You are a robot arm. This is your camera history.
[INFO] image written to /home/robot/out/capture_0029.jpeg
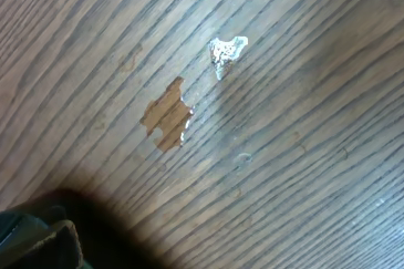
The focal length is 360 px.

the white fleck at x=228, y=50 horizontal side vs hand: left
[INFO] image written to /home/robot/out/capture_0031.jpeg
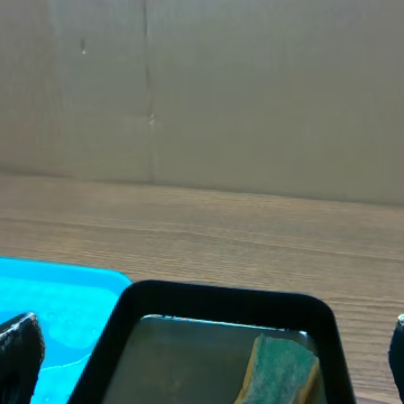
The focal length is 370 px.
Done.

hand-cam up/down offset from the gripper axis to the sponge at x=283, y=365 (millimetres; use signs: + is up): -153
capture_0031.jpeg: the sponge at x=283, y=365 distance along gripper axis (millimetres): 124
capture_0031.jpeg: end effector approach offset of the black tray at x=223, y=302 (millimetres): 198
